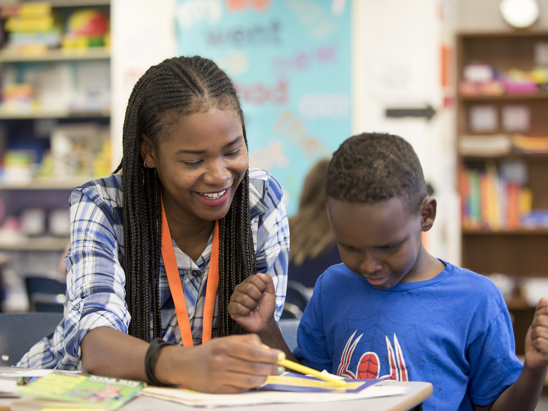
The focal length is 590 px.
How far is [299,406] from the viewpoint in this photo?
821 millimetres

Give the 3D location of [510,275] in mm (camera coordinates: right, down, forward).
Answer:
(1779, 529, 4436)

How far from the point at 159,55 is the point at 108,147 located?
0.97m

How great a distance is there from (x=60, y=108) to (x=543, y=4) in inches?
145

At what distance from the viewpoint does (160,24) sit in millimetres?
3726

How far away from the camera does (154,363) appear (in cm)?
94

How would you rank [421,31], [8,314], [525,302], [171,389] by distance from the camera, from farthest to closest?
[525,302] > [421,31] > [8,314] > [171,389]

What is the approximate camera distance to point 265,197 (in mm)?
1468

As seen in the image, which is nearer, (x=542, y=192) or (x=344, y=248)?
(x=344, y=248)

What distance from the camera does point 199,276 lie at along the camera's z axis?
4.57 ft

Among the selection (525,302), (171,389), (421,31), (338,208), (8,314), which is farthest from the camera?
(525,302)

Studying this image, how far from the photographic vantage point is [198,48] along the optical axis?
3.68 meters

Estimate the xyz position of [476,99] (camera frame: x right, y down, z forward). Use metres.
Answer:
(1.50, -0.79, 4.39)

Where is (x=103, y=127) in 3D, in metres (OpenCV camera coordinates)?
(-1.29, -0.59, 4.50)

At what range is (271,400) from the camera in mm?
841

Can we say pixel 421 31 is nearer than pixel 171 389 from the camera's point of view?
No

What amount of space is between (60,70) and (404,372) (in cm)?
405

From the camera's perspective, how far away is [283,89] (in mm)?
3521

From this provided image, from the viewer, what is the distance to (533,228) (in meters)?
4.20

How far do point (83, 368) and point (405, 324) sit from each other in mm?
633

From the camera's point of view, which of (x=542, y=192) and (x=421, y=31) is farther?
(x=542, y=192)

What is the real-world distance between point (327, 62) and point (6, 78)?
266 cm

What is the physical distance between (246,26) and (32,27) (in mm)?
1848
